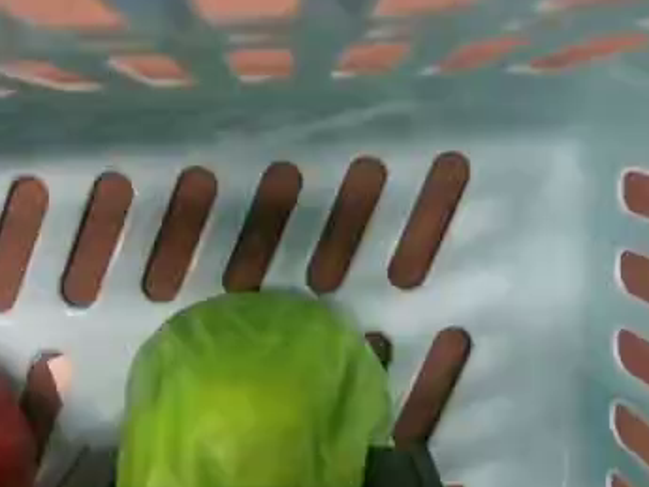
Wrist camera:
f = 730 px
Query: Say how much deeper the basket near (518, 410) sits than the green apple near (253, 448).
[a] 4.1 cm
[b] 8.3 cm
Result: [b] 8.3 cm
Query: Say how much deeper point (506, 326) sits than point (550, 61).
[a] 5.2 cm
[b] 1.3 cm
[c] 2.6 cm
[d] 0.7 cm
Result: [a] 5.2 cm
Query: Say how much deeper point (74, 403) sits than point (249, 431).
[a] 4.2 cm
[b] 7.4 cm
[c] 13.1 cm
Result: [b] 7.4 cm
